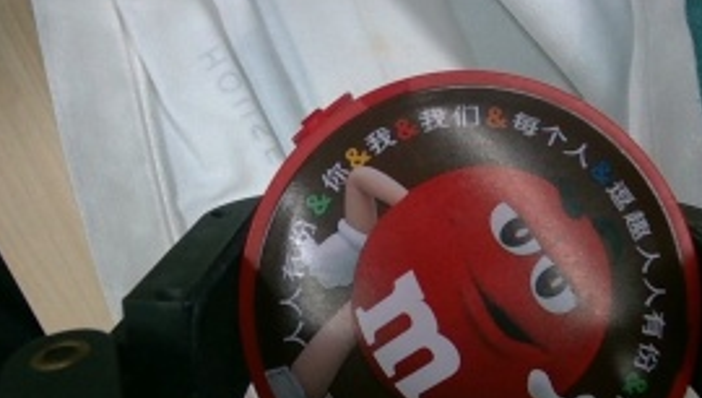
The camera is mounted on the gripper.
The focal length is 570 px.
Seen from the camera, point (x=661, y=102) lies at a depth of 15.2 centimetres.
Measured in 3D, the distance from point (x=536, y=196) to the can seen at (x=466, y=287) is 1.4 centimetres.
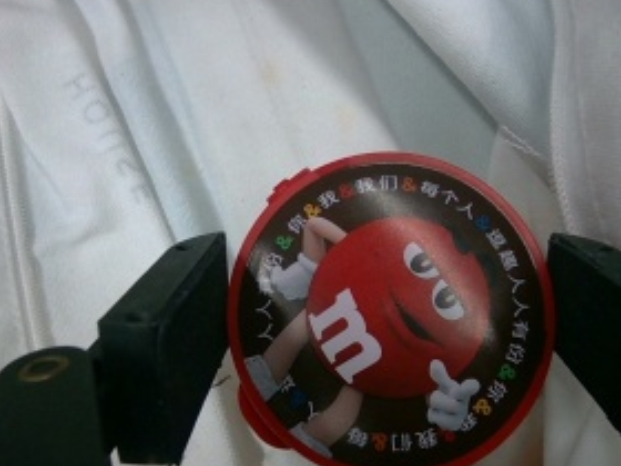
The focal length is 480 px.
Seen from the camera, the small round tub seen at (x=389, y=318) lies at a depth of 9.1 centimetres.
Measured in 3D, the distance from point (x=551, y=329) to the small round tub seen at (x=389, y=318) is 2.9 centimetres.
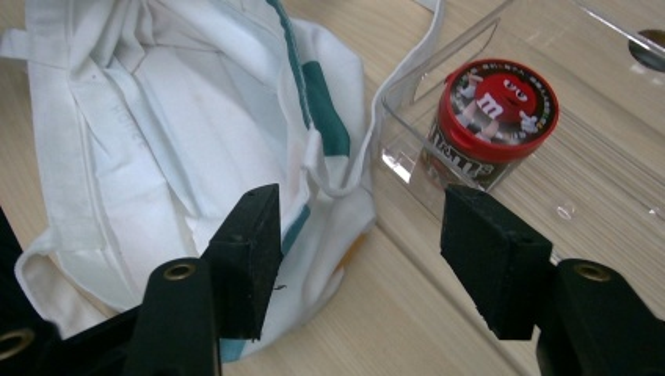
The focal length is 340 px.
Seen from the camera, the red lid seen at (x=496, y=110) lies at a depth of 19.1 centimetres.
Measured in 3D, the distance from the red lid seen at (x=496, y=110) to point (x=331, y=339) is 17.6 centimetres.
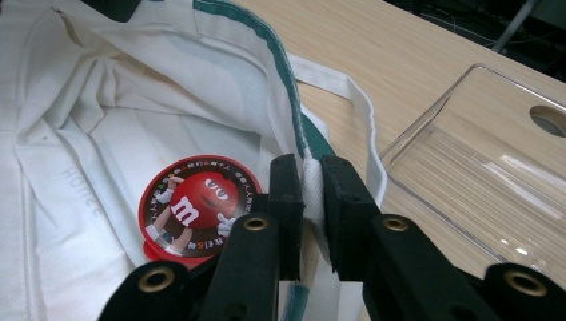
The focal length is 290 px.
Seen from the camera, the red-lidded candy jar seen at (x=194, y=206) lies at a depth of 14.8 centimetres.
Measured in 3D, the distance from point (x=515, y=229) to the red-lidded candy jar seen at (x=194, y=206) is 25.6 centimetres.
